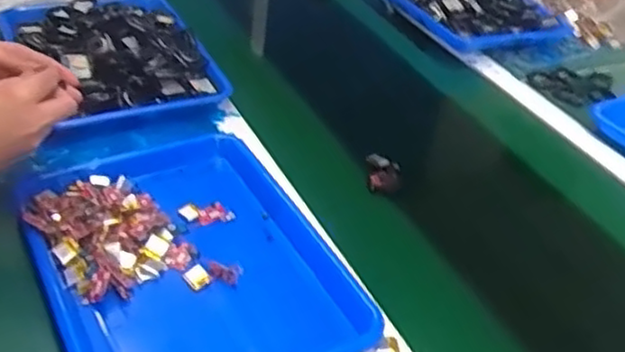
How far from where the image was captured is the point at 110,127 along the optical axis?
0.812 meters

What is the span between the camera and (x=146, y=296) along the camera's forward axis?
2.057ft

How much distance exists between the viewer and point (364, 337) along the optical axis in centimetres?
58.2

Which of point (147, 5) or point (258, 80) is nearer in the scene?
point (147, 5)

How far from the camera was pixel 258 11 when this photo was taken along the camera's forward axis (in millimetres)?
1675

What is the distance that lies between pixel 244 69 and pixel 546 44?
0.674m

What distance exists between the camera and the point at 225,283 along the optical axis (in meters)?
0.638

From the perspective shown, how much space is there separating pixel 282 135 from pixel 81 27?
0.761 m

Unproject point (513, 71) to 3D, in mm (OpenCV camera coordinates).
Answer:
(306, -159, 1073)

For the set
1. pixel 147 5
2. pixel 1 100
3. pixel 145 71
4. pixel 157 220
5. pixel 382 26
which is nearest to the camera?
pixel 1 100

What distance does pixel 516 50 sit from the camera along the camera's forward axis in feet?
3.580

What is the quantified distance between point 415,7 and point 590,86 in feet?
0.952

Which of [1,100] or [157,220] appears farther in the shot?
[157,220]

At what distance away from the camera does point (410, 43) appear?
46.86 inches

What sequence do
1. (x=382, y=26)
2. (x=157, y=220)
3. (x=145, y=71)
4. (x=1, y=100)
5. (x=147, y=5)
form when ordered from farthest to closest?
(x=382, y=26)
(x=147, y=5)
(x=145, y=71)
(x=157, y=220)
(x=1, y=100)

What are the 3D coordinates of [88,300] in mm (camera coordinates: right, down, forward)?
(-195, 108, 609)

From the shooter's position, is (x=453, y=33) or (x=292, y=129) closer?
(x=453, y=33)

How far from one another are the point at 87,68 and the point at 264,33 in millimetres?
796

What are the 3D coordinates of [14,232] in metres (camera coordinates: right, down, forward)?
(-0.293, 0.056, 0.685)

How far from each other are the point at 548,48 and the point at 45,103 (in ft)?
2.578

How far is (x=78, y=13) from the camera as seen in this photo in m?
0.970

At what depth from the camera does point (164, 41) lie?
3.039ft

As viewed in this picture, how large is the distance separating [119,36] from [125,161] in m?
0.245
